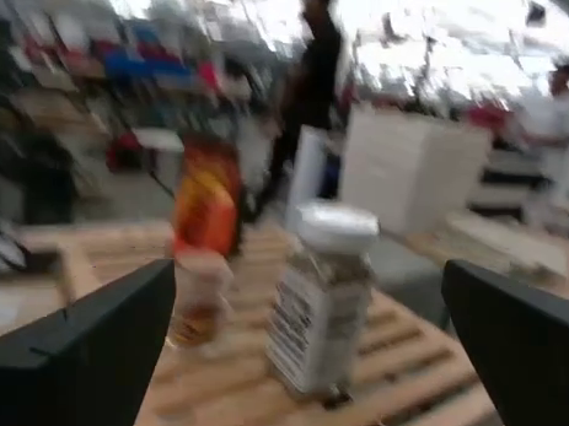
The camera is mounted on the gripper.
more distant: the point at 355,403 or the point at 129,168	the point at 129,168
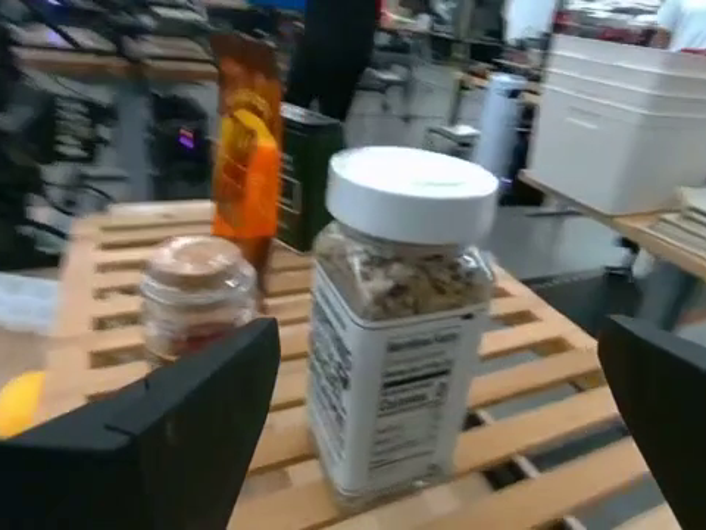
more distant: the point at 113,359 or the point at 567,61	the point at 567,61
